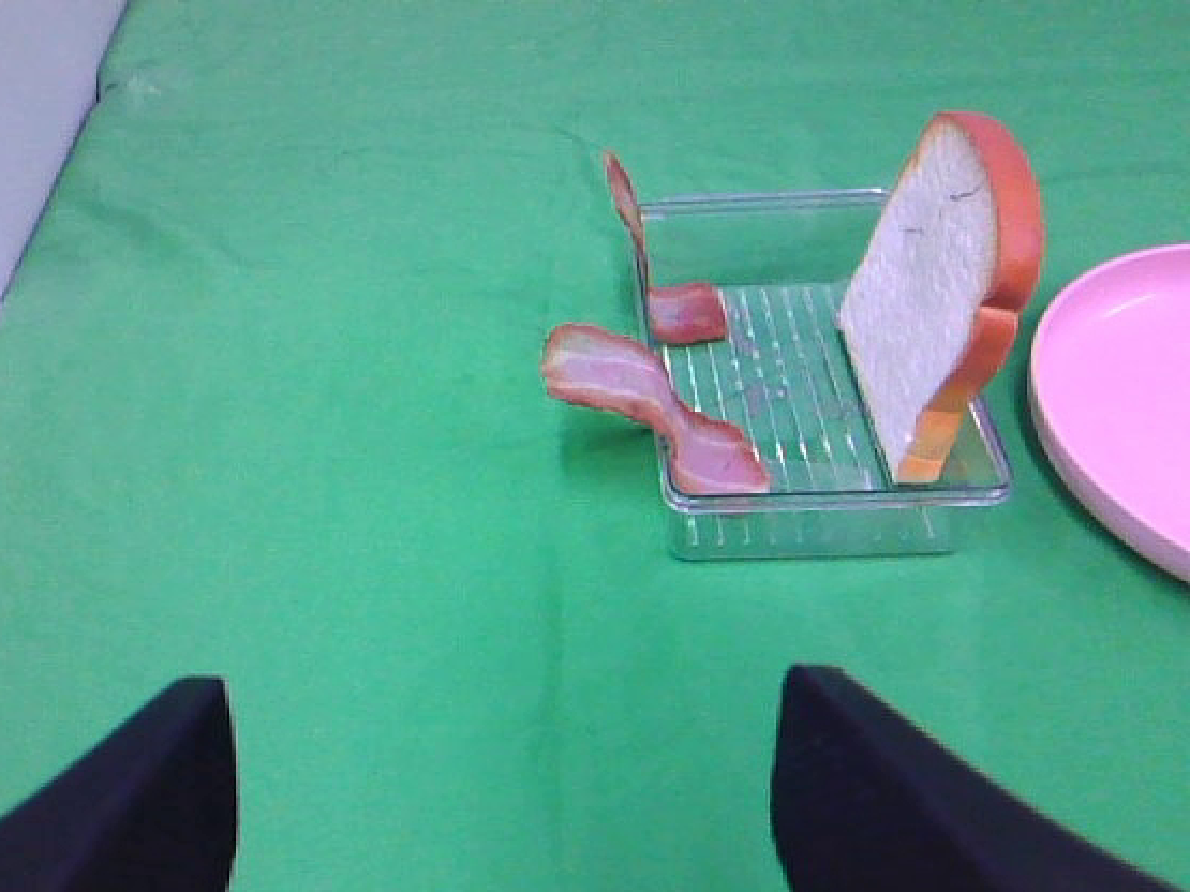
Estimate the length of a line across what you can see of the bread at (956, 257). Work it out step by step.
Real size ≈ 13.4 cm
Opposite edges: (876, 431), (1012, 137)
Size in pixels = √((1012 - 876)² + (431 - 137)²) = 324 px
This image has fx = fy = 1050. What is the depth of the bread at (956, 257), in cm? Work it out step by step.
Distance = focal length × real size / size in pixels = 1050 × 13.4 / 324 = 43.4 cm
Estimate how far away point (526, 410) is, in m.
0.503
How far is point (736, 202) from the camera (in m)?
0.524
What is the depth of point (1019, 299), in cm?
39.0
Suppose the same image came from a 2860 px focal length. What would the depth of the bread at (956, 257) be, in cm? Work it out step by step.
Distance = focal length × real size / size in pixels = 2860 × 13.4 / 324 = 118.3 cm
